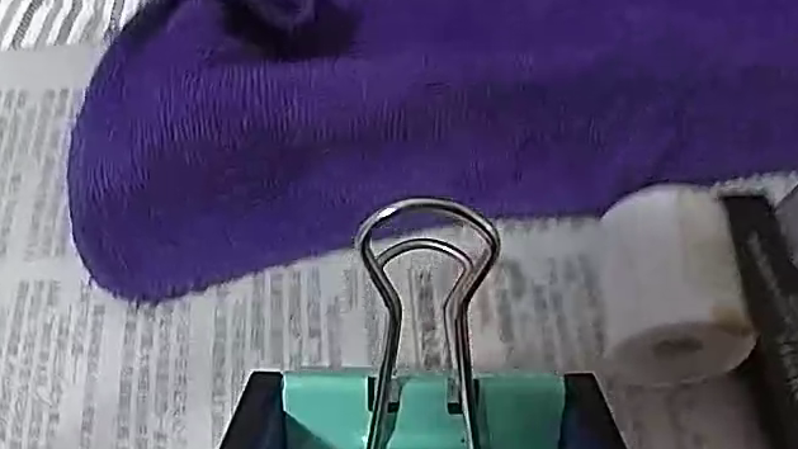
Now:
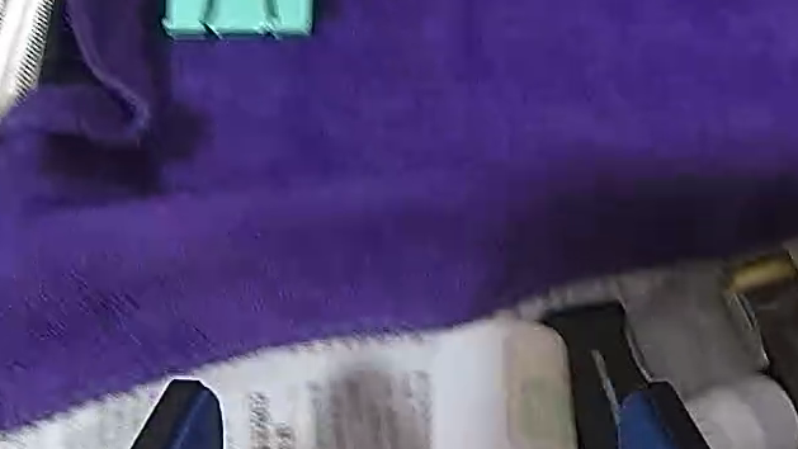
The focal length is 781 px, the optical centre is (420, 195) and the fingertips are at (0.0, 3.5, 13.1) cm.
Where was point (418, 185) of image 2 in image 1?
[574, 72]
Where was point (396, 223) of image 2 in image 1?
[554, 110]
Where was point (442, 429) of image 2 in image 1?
[613, 294]
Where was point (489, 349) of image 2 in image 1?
[660, 212]
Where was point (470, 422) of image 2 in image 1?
[646, 279]
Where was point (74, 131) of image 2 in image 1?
[246, 0]
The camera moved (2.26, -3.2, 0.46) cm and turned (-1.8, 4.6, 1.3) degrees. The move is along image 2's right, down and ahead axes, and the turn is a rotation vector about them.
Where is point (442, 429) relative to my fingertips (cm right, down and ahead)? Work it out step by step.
Match in image 1: (613, 294)
Lens distortion: small
Corrected for the turn = (613, 294) rotated by (1.8, -4.6, -1.3) degrees = (549, 264)
Parallax in y = 264 − 429 = -165 px
Pixels from centre = 264 − 195 = 69 px
Depth = (focal length × move down − pixels from centre × move ahead) / parallax = (781 × (-3.2) − 69 × 0.46) / (-165) = (-2499.2 − 31.74) / (-165) = -2530.94 / (-165) = 15.3 cm
Right of the camera = (x − centre x) × depth / focal length = (442 − 420) × 15.3 / 781 = 0.4 cm
Down from the camera = (y − centre y) × depth / focal length = (429 − 195) × 15.3 / 781 = 4.6 cm
Offset = (right, down, depth) − fingertips = (0.4, 4.6, 15.3) − (0.0, 3.5, 13.1) = (0.4, 1.1, 2.2) cm
Would closing now pinch that exact spot? no
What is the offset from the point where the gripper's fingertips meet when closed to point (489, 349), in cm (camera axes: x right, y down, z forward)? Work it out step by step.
Match in image 1: (660, 212)
Lens distortion: small
Corrected for the turn = (660, 212) rotated by (1.8, -4.6, -1.3) degrees = (593, 183)
Parallax in y = 183 − 349 = -166 px
Pixels from centre = 183 − 195 = -12 px
Depth = (focal length × move down − pixels from centre × move ahead) / parallax = (781 × (-3.2) − (-12) × 0.46) / (-166) = (-2499.2 − (-5.52)) / (-166) = -2493.68 / (-166) = 15.0 cm
Right of the camera = (x − centre x) × depth / focal length = (489 − 420) × 15.0 / 781 = 1.3 cm
Down from the camera = (y − centre y) × depth / focal length = (349 − 195) × 15.0 / 781 = 3.0 cm
Offset = (right, down, depth) − fingertips = (1.3, 3.0, 15.0) − (0.0, 3.5, 13.1) = (1.3, -0.5, 1.9) cm
Would closing now pinch that exact spot? no
